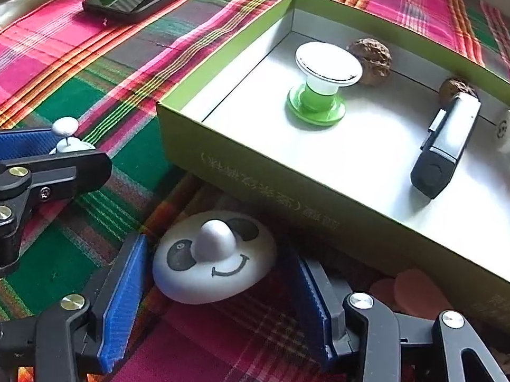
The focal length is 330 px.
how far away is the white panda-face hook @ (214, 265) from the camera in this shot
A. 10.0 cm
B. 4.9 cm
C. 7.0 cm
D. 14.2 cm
A
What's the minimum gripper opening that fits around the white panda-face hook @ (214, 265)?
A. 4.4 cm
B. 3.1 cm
A
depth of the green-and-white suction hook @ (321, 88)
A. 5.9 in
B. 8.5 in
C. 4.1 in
A
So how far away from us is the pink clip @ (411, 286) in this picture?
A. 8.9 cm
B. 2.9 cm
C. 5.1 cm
A
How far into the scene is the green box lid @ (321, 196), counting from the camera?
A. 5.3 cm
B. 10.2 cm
B
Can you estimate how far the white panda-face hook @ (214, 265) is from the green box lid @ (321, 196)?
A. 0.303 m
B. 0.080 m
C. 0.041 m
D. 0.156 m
C
